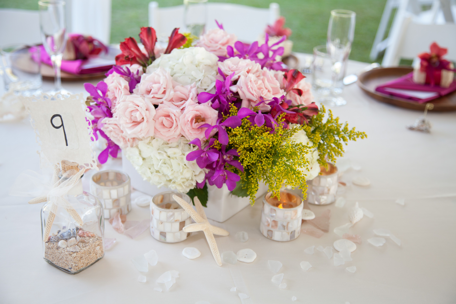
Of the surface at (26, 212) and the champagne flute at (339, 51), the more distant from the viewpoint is the champagne flute at (339, 51).
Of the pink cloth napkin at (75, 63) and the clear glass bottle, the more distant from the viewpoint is the pink cloth napkin.
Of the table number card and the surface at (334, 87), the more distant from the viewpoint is the surface at (334, 87).
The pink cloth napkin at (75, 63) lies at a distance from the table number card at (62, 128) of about 49.3 centimeters.
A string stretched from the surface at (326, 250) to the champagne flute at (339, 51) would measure 48.5 centimeters.
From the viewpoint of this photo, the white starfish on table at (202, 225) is 68.6 centimeters away.
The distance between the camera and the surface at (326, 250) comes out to 70.5 centimeters.
